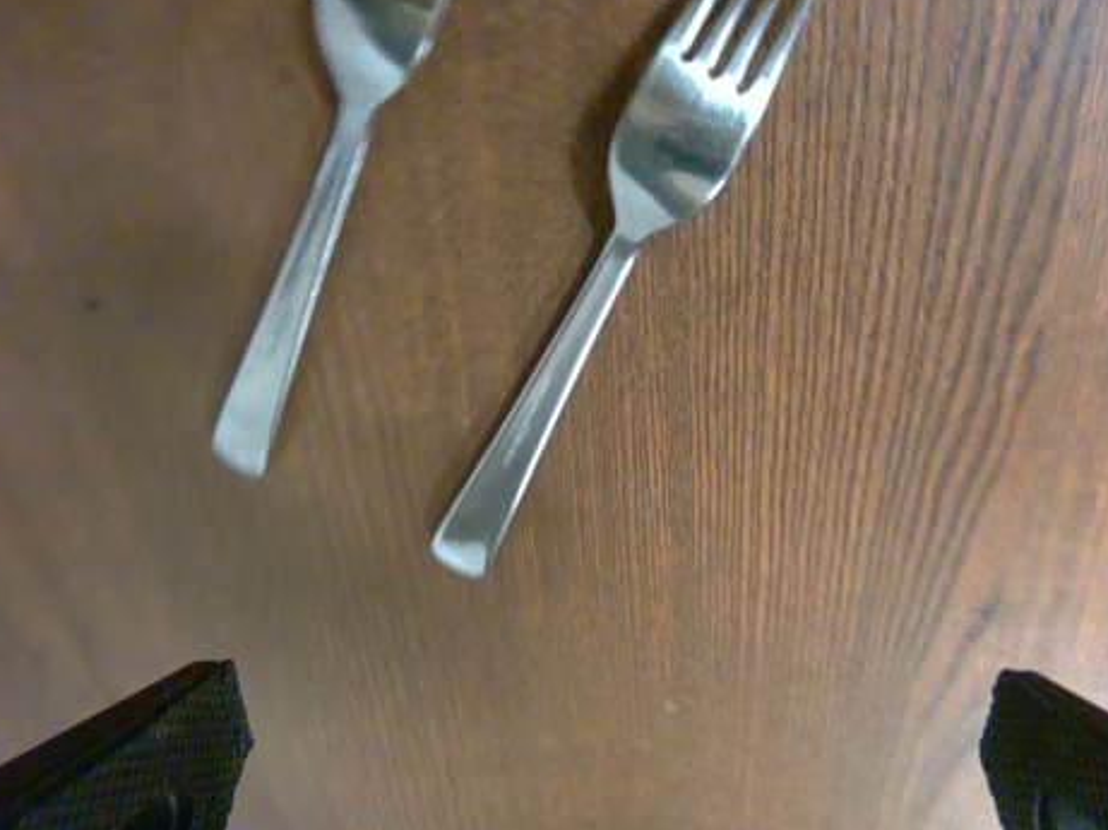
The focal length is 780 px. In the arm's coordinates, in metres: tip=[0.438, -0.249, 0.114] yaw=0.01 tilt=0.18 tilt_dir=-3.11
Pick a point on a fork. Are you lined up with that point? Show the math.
Fork: pixel (693, 116)
Going straight down, the gripper lands at: (692, 361)
Gap right in the picture ≈ -0.002 m
Gap up in the picture ≈ 0.060 m
Picture right, in the arm's axes = (cos(yaw), sin(yaw)) = (cos(0.01), sin(0.01)) = (1.000, 0.010)
Picture up, in the arm's axes = (-sin(yaw), cos(yaw)) = (-0.010, 1.000)
Move = gap right · picture right + gap up · picture up = -0.002 · (1.000, 0.010) + 0.060 · (-0.010, 1.000) = (-0.003, 0.060) m
New position = tip + move = (0.438, -0.249) + (-0.003, 0.060) = (0.435, -0.189) m
Distance to move = √((-0.003)² + 0.060²) = 0.060 m
Lined up (within 0.02 m)? 0.060 ≥ 0.02, so no
